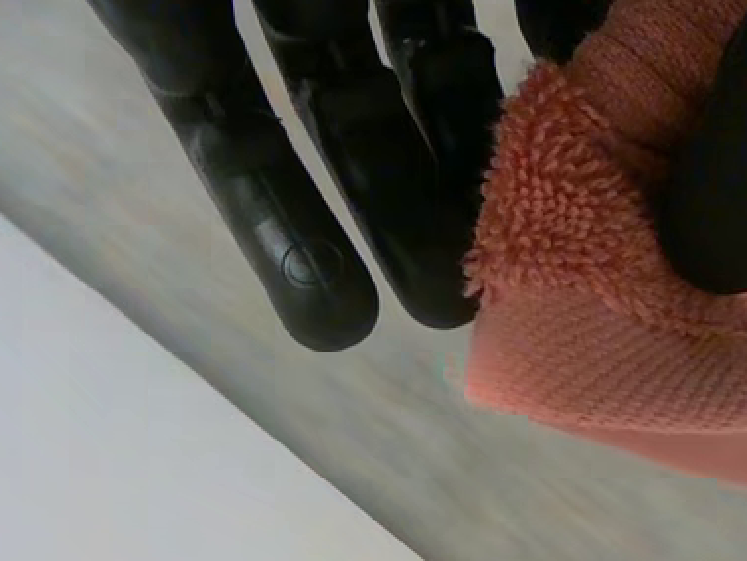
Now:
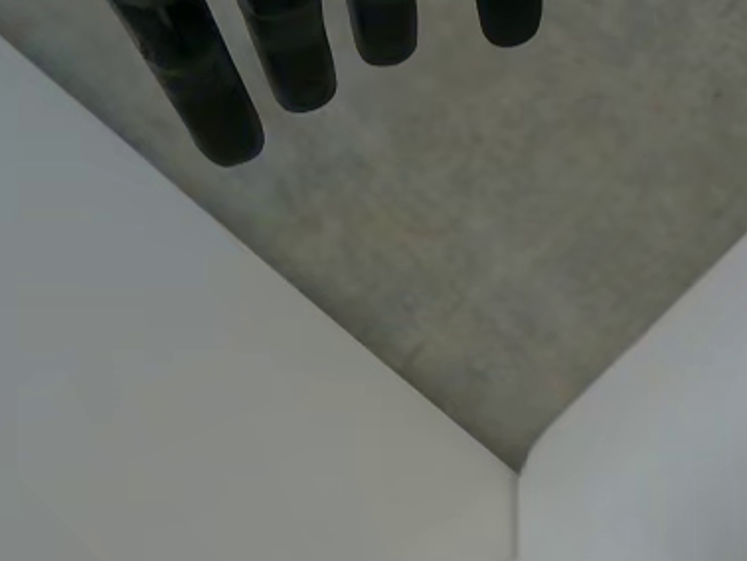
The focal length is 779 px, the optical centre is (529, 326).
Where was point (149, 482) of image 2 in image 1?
out of view
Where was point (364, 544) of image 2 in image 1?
out of view
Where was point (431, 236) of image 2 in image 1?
[608, 518]
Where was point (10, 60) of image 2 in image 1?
[175, 375]
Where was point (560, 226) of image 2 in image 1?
out of view
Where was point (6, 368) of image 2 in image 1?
out of view
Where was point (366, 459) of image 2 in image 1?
out of view
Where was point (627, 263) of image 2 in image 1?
out of view
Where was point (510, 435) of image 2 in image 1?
out of view
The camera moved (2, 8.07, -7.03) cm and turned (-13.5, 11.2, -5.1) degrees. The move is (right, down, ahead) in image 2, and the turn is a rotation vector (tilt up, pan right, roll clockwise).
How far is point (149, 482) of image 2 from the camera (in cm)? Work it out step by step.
Same point in image 1: out of view, so can't triangulate
Estimated depth ≈ 37.9 cm
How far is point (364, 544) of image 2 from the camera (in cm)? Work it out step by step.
Same point in image 1: out of view, so can't triangulate
Estimated depth ≈ 46.0 cm
